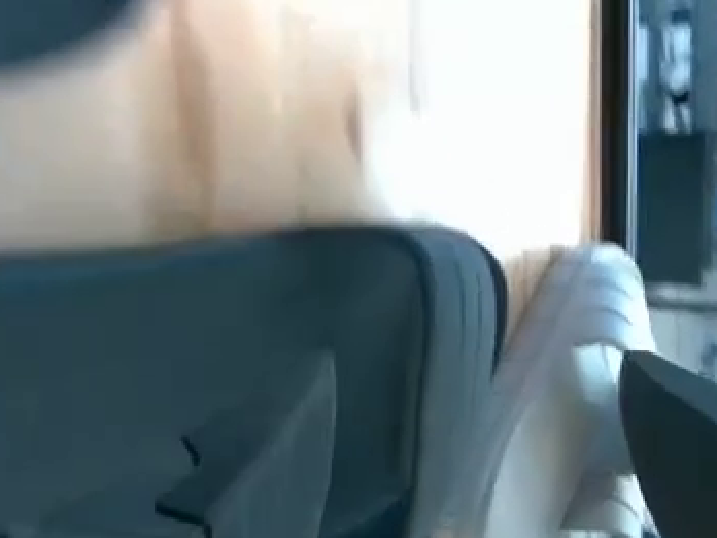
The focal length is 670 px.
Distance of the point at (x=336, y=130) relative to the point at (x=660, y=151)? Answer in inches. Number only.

99.0

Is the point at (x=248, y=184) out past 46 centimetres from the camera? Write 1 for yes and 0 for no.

0

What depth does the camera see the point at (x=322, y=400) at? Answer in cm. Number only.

9.5

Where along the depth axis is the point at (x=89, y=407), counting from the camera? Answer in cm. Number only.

15.6

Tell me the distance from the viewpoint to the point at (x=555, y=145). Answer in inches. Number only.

14.6

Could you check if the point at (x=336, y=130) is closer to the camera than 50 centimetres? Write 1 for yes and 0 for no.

1

